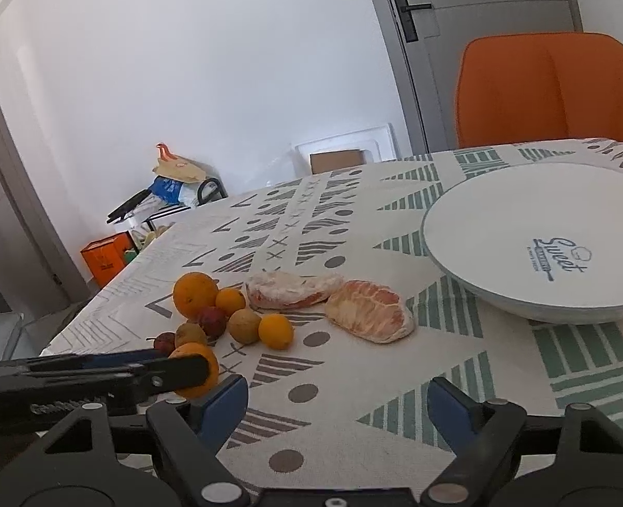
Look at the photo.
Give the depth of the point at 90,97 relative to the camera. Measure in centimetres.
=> 192.0
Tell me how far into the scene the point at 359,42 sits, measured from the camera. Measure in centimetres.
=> 148.7
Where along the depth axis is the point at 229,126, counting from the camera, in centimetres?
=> 184.8
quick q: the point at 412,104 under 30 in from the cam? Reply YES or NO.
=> NO
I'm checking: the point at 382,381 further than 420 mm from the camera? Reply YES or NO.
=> NO
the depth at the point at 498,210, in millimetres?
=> 293
